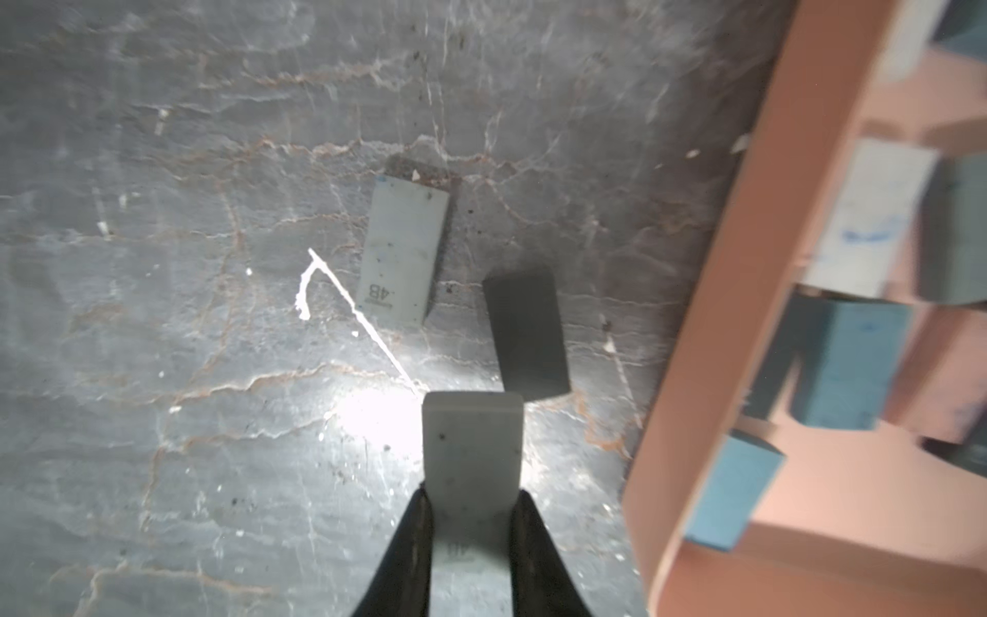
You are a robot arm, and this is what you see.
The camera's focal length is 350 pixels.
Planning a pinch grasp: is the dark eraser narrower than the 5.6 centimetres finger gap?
Yes
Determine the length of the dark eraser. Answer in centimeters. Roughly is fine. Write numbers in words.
Five centimetres
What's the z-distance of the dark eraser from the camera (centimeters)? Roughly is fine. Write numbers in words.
Thirteen centimetres
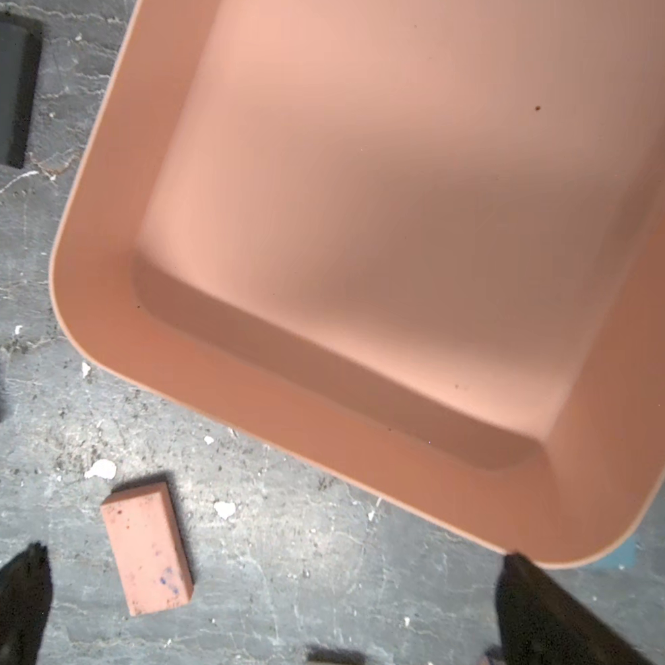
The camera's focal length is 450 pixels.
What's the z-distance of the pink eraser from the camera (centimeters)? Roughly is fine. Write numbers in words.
Eighteen centimetres
